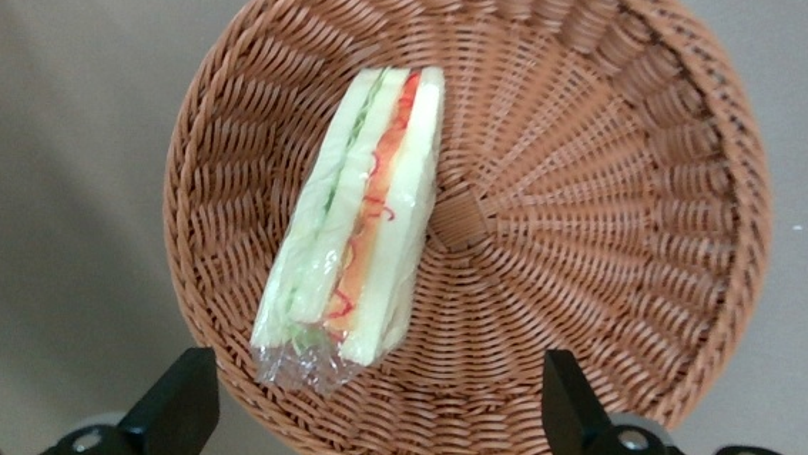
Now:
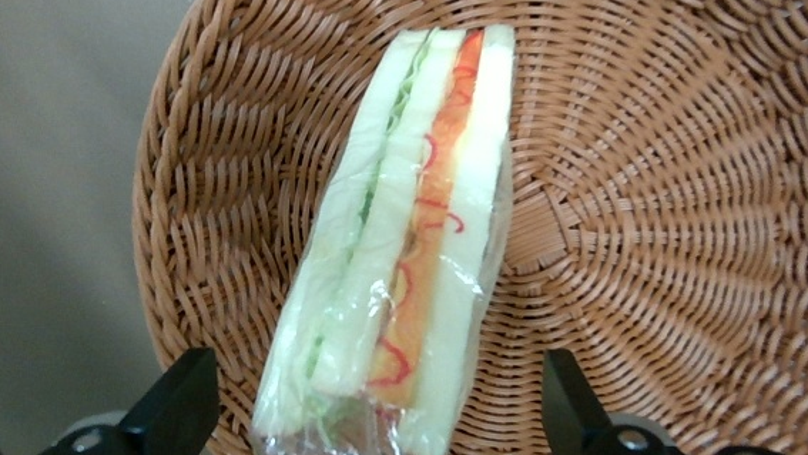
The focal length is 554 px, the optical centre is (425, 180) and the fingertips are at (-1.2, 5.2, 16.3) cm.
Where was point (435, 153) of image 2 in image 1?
[378, 165]
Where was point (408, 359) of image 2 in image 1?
[350, 301]
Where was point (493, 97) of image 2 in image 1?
[423, 124]
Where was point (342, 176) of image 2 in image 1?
[313, 180]
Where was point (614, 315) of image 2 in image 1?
[524, 283]
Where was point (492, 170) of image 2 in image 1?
[416, 177]
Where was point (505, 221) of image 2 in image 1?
[425, 212]
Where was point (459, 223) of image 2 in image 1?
[391, 213]
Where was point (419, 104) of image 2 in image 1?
[370, 128]
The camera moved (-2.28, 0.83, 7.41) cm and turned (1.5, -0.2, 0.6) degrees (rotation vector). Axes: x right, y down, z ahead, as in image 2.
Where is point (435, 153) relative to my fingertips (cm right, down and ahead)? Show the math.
Same point in image 1: (378, 165)
Lens distortion: small
Corrected for the turn = (378, 165) rotated by (-1.5, 0.2, -0.6) degrees = (380, 180)
Disparity in x = 380 - 435 = -55 px
Pixels from centre = 380 - 425 = -45 px
Depth = (focal length · move right - pixels from centre · move ahead) / disparity = (554 · (-2.28) - (-45) · 7.41) / (-55) = (-1263.12 - (-333.45)) / (-55) = -929.67 / (-55) = 16.9 cm
Right of the camera = (x - centre x) · depth / focal length = (435 - 425) · 16.9 / 554 = 0.3 cm
Down from the camera = (y - centre y) · depth / focal length = (153 - 180) · 16.9 / 554 = -0.8 cm
From the fingertips = (right, down, depth) - fingertips = (0.3, -0.8, 16.9) - (-1.2, 5.2, 16.3) = (1.5, -6.0, 0.6) cm
Between the fingers? no
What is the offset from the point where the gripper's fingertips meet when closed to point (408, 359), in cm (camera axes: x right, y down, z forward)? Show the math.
Same point in image 1: (350, 301)
Lens distortion: small
Corrected for the turn = (350, 301) rotated by (-1.5, 0.2, -0.6) degrees = (353, 317)
Disparity in x = 353 - 408 = -55 px
Pixels from centre = 353 - 425 = -72 px
Depth = (focal length · move right - pixels from centre · move ahead) / disparity = (554 · (-2.28) - (-72) · 7.41) / (-55) = (-1263.12 - (-533.52)) / (-55) = -729.6 / (-55) = 13.3 cm
Right of the camera = (x - centre x) · depth / focal length = (408 - 425) · 13.3 / 554 = -0.4 cm
Down from the camera = (y - centre y) · depth / focal length = (359 - 180) · 13.3 / 554 = 4.3 cm
From the fingertips = (right, down, depth) - fingertips = (-0.4, 4.3, 13.3) - (-1.2, 5.2, 16.3) = (0.8, -0.9, -3.0) cm
Between the fingers? maybe
